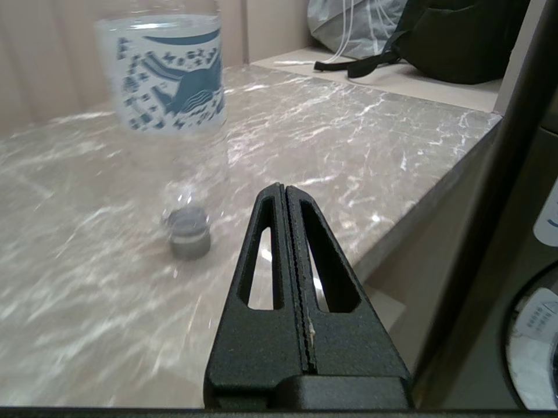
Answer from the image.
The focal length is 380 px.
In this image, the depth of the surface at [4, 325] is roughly 23.4 cm.
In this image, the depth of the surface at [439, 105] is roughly 58.4 cm.
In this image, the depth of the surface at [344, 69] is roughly 75.4 cm.
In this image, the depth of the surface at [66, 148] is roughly 45.8 cm.
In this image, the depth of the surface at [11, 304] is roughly 24.9 cm.
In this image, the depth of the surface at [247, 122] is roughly 53.0 cm.
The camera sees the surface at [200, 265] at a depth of 28.8 cm.
